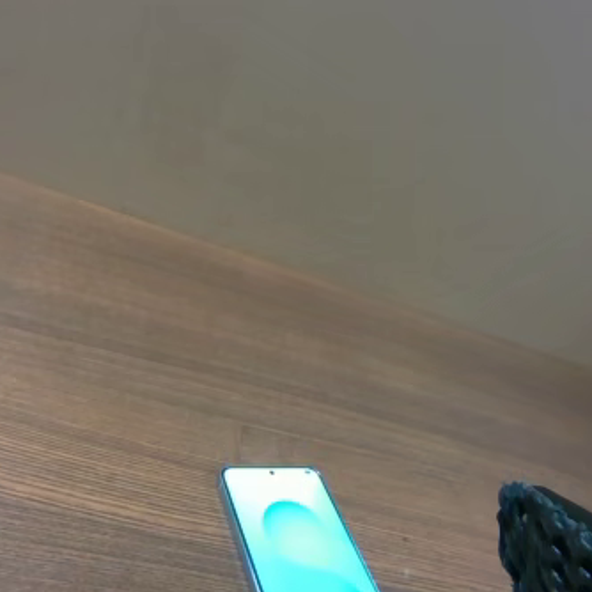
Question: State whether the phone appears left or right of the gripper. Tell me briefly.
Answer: For the phone, it's right.

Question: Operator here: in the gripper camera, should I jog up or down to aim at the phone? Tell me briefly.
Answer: Shift down.

